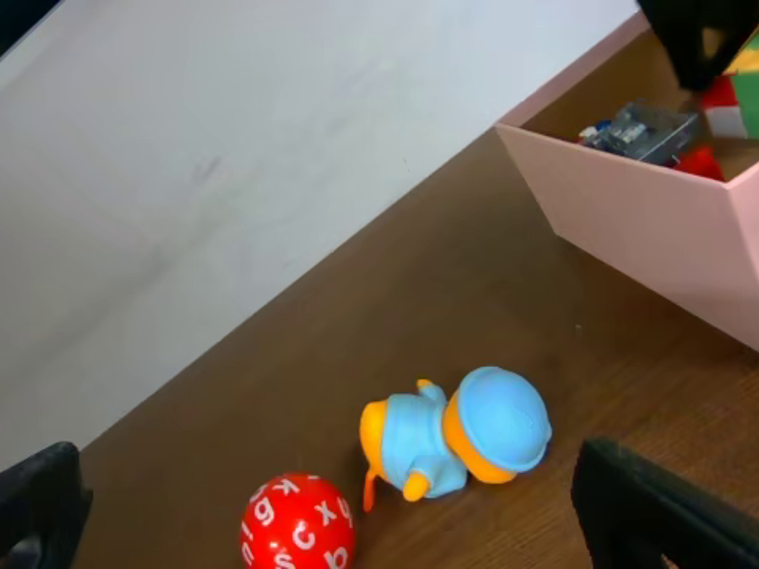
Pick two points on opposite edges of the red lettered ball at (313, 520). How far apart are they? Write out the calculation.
Physical size ≈ 6.0 cm
Edges: (242, 520), (353, 520)
Size in pixels = 353 - 242 = 111 px
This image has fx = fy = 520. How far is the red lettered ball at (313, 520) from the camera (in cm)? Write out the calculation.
Distance = focal length · physical size / size in pixels = 520 · 6.0 / 111 = 28.1 cm
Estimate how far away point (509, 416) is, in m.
0.250
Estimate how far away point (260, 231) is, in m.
0.615
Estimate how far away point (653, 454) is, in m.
0.234
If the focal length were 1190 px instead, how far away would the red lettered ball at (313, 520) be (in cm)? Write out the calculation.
Distance = focal length · physical size / size in pixels = 1190 · 6.0 / 111 = 64.3 cm
